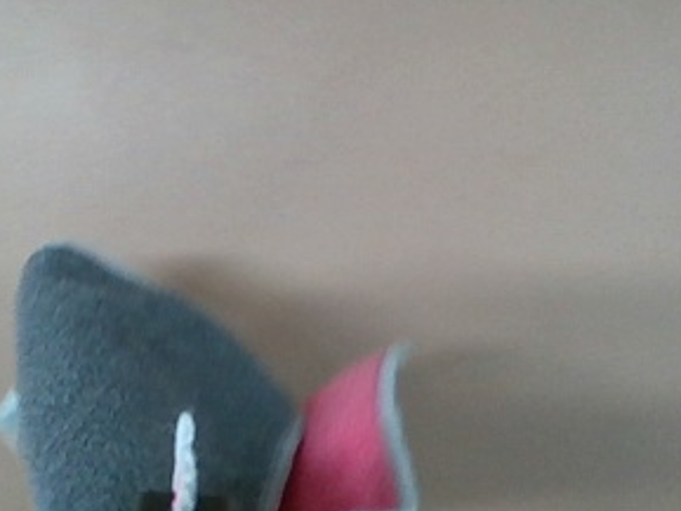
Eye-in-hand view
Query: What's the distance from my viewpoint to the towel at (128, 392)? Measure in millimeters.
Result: ~225 millimeters
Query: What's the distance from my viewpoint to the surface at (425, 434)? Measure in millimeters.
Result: ~446 millimeters
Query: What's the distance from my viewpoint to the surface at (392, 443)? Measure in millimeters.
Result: ~253 millimeters
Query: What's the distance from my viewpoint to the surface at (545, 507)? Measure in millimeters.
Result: ~451 millimeters
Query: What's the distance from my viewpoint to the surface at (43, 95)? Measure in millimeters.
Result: ~425 millimeters
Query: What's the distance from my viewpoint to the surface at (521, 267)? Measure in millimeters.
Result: ~440 millimeters
